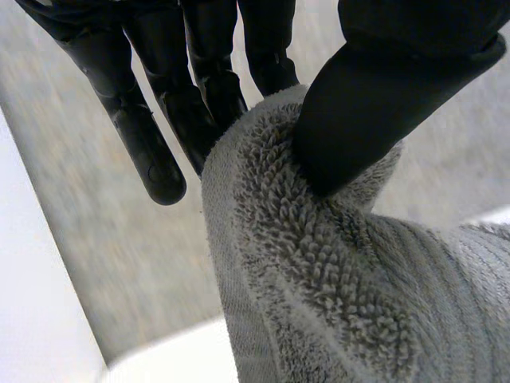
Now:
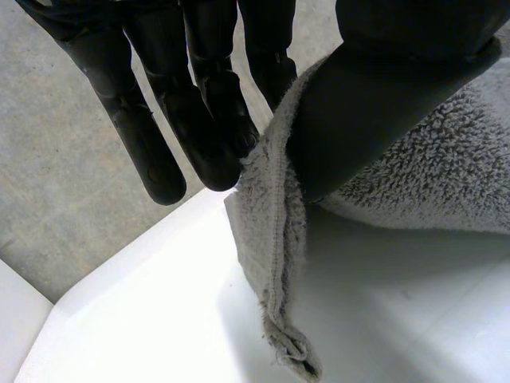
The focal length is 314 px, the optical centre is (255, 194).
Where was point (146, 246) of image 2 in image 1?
[202, 345]
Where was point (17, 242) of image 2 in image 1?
[100, 302]
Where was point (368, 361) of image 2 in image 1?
out of view
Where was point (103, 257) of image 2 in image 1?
[161, 336]
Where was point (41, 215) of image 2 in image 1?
[127, 285]
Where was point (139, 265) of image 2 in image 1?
[194, 365]
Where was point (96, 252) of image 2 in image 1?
[157, 330]
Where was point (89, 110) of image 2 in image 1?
[195, 213]
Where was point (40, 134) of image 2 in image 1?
[152, 222]
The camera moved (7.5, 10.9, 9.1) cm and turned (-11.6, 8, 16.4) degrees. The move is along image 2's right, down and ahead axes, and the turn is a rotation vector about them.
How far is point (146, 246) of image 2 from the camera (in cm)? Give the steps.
Match in image 1: (202, 345)
Lens distortion: small
Without the rotation = (202, 345) rotated by (11.6, -8, -16.4) degrees = (196, 290)
Shift in x = 196 - 146 = 50 px
Pixels from centre = 196 - 255 = -59 px
Depth = (focal length * move right - pixels from centre * move ahead) / shift = (314 * 7.5 - (-59) * 9.1) / 50 = (2355 - (-536.9)) / 50 = 2891.9 / 50 = 57.8 cm
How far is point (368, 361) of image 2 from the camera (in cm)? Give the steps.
Match in image 1: out of view, so can't triangulate
Depth ≈ 18.9 cm
